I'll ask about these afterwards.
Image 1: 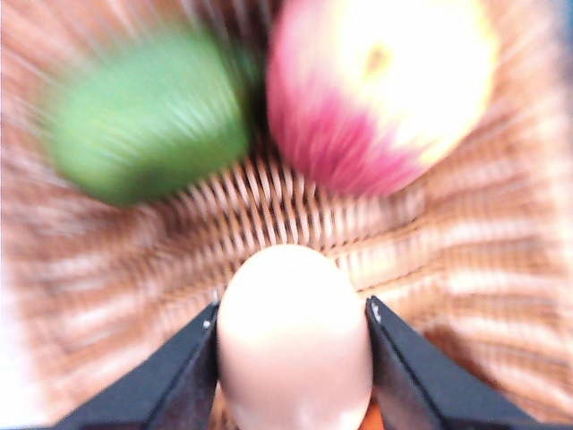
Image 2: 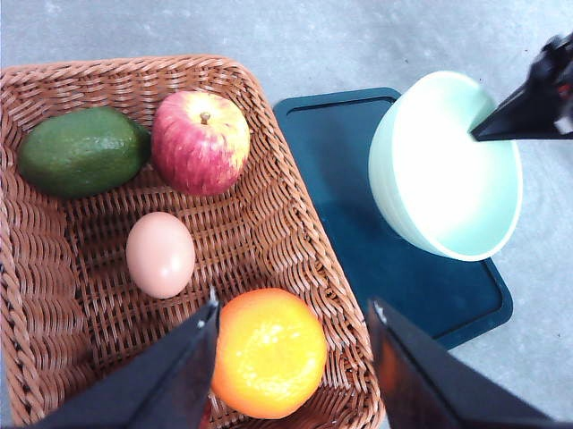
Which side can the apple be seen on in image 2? left
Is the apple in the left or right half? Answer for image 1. right
